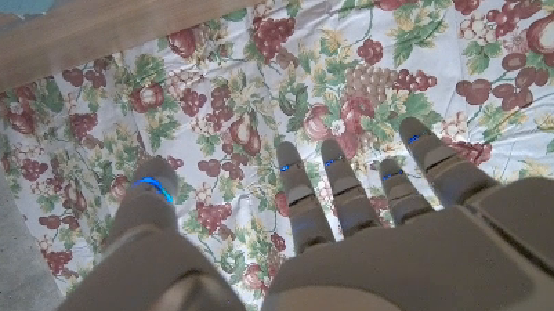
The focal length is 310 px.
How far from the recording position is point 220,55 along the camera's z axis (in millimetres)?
677

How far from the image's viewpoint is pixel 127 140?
2.650 feet

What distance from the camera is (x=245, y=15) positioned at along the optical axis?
2.069 feet

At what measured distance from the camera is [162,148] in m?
0.76

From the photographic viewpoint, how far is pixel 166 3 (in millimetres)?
516

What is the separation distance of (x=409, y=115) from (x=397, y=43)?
0.12 meters

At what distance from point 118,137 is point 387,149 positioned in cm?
66.3

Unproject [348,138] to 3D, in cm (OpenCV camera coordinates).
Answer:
(15.0, -3.0, 62.2)

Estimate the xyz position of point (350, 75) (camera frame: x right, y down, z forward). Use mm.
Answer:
(142, -140, 586)

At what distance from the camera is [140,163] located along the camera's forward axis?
0.81m

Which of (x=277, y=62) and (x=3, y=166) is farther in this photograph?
(x=3, y=166)

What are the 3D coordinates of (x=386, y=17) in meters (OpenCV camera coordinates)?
(0.197, -0.227, 0.547)

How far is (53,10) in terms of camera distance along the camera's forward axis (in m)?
0.46

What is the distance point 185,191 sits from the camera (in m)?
0.77

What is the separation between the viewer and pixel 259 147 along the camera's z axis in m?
0.68

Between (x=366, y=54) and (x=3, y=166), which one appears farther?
(x=3, y=166)

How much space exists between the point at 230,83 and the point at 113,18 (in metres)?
0.23

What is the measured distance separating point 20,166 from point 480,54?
114.8 centimetres

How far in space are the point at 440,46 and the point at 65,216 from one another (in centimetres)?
102.8

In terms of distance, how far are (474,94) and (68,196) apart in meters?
1.03

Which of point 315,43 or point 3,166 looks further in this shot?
point 3,166
